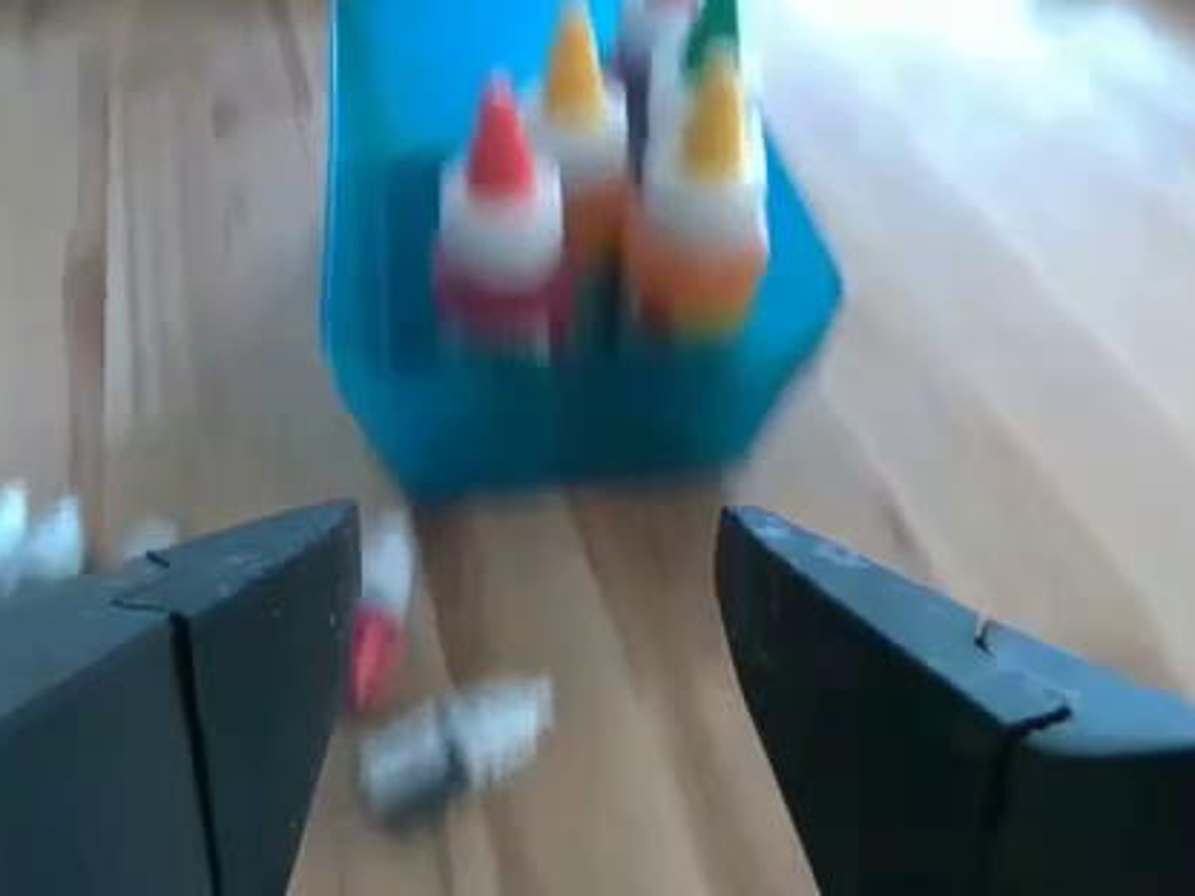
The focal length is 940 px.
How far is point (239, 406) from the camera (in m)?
0.30
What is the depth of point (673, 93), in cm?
22.0
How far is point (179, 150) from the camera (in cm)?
38.7
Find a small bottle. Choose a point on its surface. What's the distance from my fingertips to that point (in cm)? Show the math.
Where the fingertips would meet: pixel (554, 540), depth ≈ 10.9 cm
Small bottle: pixel (498, 254), depth ≈ 19.9 cm
Ahead = object depth − fingertip depth = 19.9 − 10.9 = 9.0 cm
Right of the fingertips ≈ -0.3 cm
Down from the fingertips ≈ -4.6 cm
Distance = √(ahead² + right² + down²) = √(9.0² + (-0.3)² + (-4.6)²) = 10.1 cm
